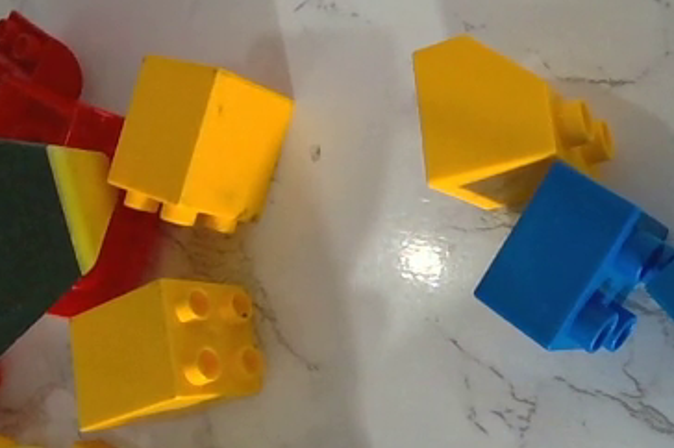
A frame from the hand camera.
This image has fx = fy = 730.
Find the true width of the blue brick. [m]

0.026m

